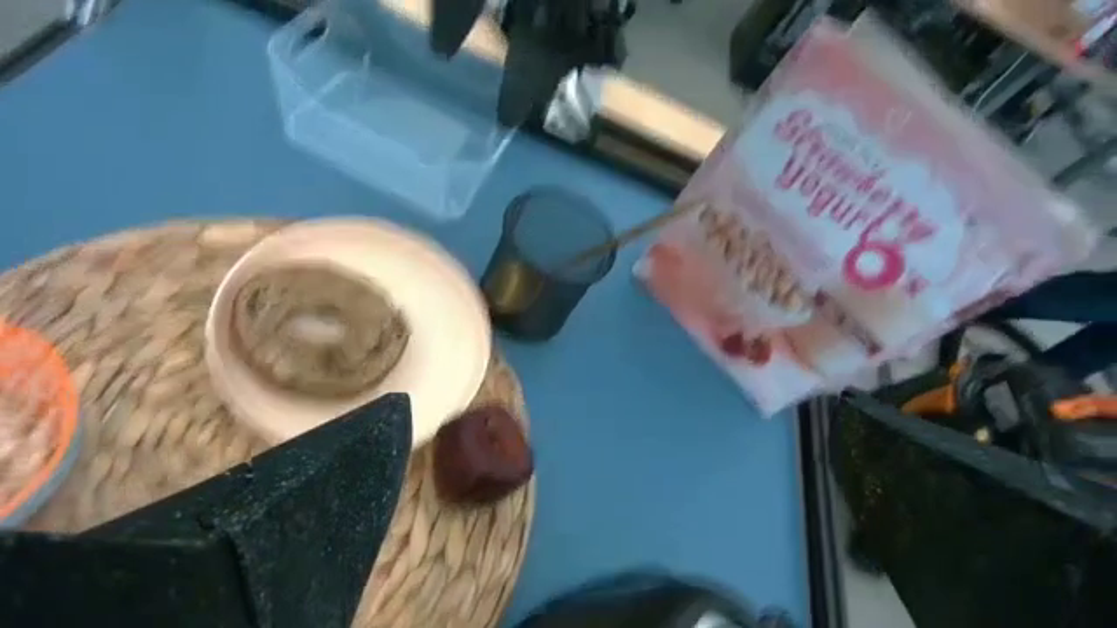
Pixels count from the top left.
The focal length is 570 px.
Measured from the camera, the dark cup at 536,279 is 0.399 meters away.
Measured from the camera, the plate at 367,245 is 0.432 meters away.
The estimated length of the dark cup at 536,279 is 0.122 meters.
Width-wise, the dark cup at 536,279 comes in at 0.075 meters.
